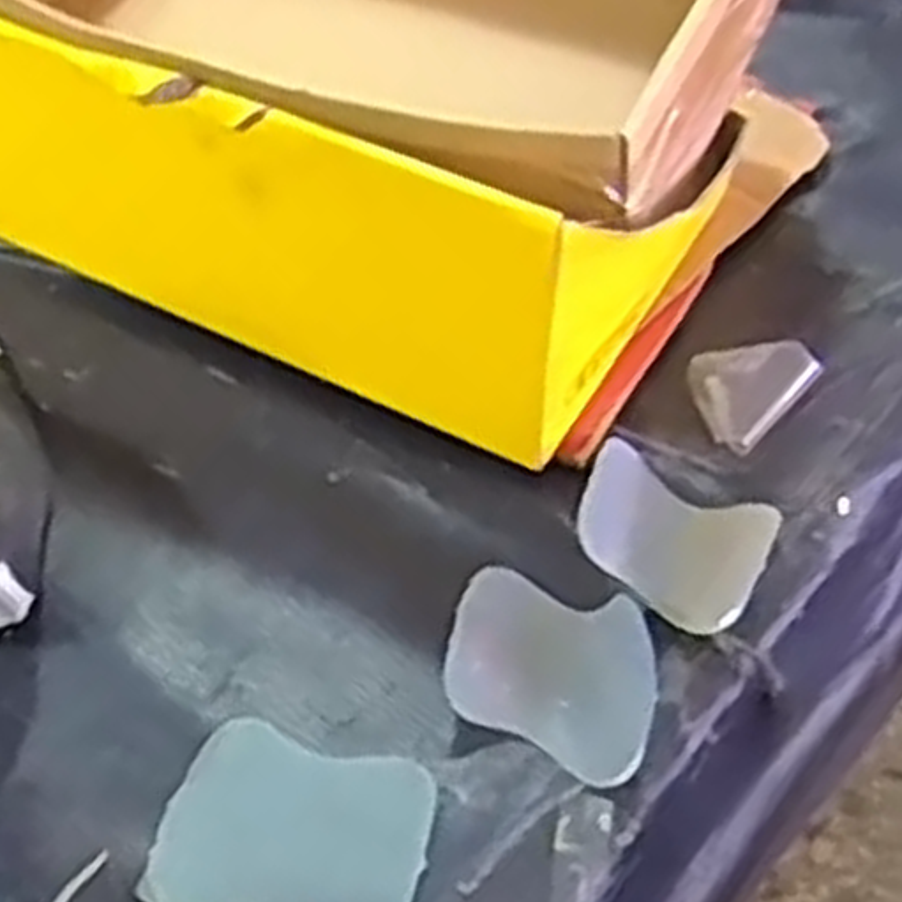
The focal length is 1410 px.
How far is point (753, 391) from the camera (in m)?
0.530
